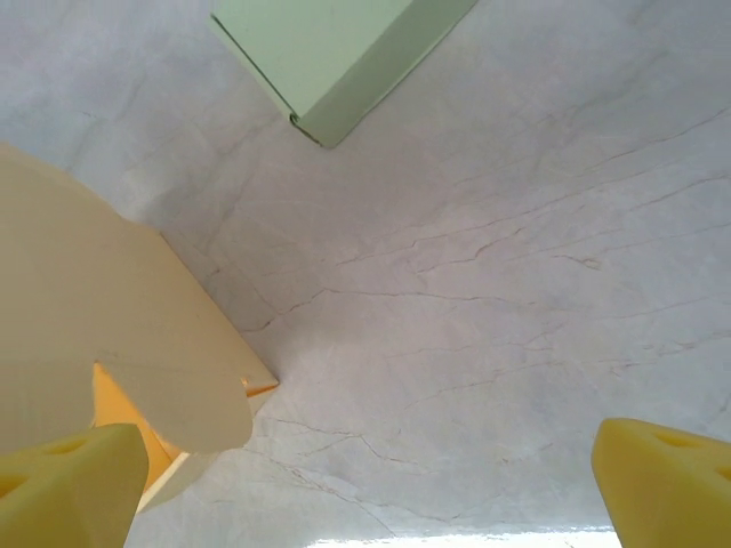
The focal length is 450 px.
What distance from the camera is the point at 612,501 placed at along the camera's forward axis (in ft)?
0.28

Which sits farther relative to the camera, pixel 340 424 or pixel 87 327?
pixel 340 424

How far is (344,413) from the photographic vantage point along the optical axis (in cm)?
25.8

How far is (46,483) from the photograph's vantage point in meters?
0.07

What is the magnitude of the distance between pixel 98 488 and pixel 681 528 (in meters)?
0.10

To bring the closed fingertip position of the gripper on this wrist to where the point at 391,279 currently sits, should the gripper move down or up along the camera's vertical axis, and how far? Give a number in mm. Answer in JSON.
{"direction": "up", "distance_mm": 33}

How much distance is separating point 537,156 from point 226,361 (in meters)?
0.20

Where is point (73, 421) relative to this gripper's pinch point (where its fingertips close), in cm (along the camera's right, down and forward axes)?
(-8.7, 0.8, 3.9)

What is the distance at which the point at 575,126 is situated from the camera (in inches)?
8.75

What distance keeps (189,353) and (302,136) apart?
152 mm

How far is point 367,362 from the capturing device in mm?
255

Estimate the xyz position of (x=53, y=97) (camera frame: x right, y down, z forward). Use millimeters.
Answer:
(-273, -159, 396)

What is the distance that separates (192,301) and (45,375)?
13.8 centimetres

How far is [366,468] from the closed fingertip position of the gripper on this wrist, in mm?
173

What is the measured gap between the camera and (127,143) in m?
0.35

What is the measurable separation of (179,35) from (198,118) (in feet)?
0.24

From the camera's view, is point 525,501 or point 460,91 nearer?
point 525,501

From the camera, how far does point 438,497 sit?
0.763ft

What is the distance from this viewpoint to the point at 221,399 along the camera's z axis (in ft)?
0.68

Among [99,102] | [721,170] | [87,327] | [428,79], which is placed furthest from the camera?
[99,102]

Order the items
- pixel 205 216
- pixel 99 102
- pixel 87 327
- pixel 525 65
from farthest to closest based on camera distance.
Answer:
pixel 99 102
pixel 205 216
pixel 525 65
pixel 87 327

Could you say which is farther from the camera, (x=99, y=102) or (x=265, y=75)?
(x=99, y=102)

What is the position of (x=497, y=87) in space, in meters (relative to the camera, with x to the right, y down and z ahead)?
(0.074, -0.101, 0.239)

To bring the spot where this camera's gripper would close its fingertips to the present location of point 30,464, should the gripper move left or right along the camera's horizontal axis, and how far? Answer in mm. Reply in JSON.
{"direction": "left", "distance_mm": 56}

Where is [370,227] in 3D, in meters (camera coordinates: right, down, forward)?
(0.006, -0.028, 0.262)

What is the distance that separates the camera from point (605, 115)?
0.22 metres

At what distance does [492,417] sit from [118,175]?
0.33 m
